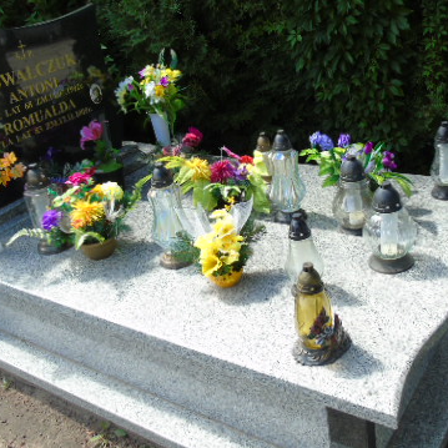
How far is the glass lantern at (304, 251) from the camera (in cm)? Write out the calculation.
Edges: (300, 210), (321, 274)
True size ≈ 19.9 cm
Size in pixels = sqrt((321 - 300)^2 + (274 - 210)^2) = 67 px
Focal length ≈ 580 px
Depth = focal length * true size / size in pixels = 580 * 19.9 / 67 = 172.3 cm
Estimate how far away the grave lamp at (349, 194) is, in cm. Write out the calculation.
Edges: (361, 161), (345, 231)
True size ≈ 24.8 cm
Size in pixels = sqrt((361 - 345)^2 + (231 - 161)^2) = 72 px
Depth = focal length * true size / size in pixels = 580 * 24.8 / 72 = 199.8 cm
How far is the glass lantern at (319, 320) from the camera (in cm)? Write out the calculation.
Edges: (310, 262), (309, 366)
True size ≈ 25.6 cm
Size in pixels = sqrt((310 - 309)^2 + (366 - 262)^2) = 104 px
Depth = focal length * true size / size in pixels = 580 * 25.6 / 104 = 142.8 cm
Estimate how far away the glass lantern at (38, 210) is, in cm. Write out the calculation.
Edges: (29, 164), (56, 253)
True size ≈ 35.0 cm
Size in pixels = sqrt((56 - 29)^2 + (253 - 164)^2) = 93 px
Depth = focal length * true size / size in pixels = 580 * 35.0 / 93 = 218.3 cm
